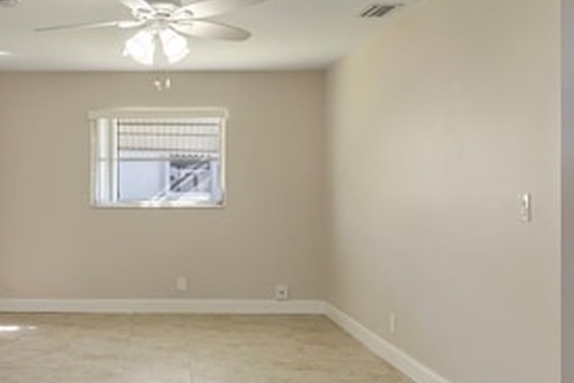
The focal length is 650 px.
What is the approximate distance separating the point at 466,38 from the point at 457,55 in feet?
0.42

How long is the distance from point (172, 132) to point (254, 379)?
3091mm

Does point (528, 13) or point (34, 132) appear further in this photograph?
point (34, 132)

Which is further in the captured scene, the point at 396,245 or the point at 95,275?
the point at 95,275

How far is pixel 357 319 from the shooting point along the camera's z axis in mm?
5892

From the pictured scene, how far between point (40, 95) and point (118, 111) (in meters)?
0.82

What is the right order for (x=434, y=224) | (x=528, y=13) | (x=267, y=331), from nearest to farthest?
(x=528, y=13) < (x=434, y=224) < (x=267, y=331)

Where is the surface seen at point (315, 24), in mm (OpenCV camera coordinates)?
(172, -1210, 4857)

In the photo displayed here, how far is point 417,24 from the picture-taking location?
4569 mm

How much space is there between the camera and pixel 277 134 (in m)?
6.79

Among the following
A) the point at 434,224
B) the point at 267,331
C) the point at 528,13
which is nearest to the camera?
the point at 528,13

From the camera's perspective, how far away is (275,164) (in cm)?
680

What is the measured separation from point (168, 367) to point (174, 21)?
243 centimetres

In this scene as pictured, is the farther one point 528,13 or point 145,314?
point 145,314

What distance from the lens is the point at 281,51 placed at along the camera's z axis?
575 centimetres

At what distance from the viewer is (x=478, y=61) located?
12.5 ft

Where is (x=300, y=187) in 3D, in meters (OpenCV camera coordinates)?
(0.09, -0.04, 6.85)

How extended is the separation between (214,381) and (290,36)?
2.66 m

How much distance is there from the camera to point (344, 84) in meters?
6.21

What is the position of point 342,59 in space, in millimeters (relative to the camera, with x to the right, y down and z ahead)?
(463, -1213, 6238)

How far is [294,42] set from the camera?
17.9 feet

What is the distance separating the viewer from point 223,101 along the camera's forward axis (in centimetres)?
667

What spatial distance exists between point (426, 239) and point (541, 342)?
4.32 ft
